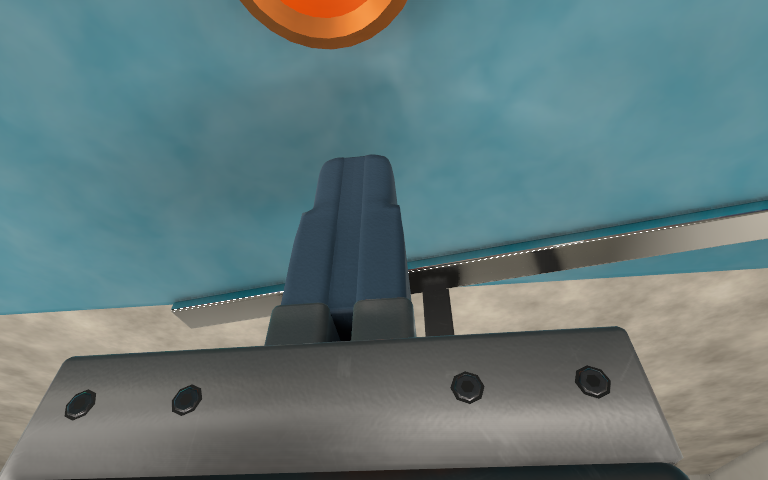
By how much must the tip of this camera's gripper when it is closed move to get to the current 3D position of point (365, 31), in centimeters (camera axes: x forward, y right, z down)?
(1.8, -0.1, -6.4)

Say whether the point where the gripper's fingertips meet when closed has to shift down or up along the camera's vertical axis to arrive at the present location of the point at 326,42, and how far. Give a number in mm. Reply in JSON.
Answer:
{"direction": "up", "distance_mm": 61}

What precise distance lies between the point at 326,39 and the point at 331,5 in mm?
17

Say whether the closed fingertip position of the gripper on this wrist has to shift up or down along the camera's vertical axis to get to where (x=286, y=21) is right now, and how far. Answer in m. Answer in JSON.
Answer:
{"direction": "up", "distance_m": 0.066}

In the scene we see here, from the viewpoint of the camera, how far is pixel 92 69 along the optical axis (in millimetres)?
188

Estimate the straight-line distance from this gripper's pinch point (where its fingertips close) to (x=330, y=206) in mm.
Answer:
30

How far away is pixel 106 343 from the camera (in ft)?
6.52

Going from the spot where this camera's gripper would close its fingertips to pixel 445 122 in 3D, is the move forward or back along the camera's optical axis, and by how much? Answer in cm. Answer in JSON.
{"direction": "forward", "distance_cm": 7.6}

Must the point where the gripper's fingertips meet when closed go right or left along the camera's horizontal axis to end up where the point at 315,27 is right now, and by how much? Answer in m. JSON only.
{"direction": "left", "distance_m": 0.018}

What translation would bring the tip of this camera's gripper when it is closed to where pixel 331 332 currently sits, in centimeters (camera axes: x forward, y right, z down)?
(-4.9, -0.4, 2.9)

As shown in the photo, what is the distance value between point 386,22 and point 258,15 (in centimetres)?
4.5

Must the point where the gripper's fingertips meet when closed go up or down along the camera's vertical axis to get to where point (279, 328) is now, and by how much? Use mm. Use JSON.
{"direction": "down", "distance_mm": 28}

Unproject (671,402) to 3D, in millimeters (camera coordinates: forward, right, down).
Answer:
(2466, 1707, 965)

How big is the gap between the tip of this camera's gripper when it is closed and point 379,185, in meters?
0.03

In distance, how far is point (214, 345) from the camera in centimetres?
199.6

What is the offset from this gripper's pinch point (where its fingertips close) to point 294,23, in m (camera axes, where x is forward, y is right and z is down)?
(0.016, -0.026, -0.066)

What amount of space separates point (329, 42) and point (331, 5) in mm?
17

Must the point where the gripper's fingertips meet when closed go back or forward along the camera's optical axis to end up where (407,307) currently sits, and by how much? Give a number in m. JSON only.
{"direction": "back", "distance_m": 0.053}

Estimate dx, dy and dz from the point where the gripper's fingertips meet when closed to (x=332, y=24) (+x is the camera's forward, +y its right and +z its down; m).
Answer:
(0.018, -0.012, -0.066)

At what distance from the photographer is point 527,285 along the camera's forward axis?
1.63 m
